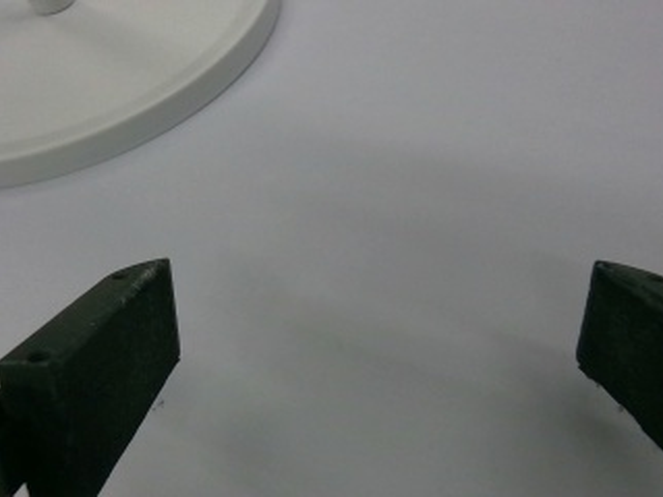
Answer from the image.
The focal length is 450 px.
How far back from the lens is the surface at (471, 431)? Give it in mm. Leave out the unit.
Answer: 97
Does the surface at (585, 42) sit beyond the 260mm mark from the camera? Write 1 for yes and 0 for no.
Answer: 0
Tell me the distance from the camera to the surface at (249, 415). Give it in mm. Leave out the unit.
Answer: 103
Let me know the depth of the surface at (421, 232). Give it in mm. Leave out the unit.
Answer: 126
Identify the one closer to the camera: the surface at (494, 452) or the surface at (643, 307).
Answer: surface at (643, 307)
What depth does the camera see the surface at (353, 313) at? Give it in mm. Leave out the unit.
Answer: 115
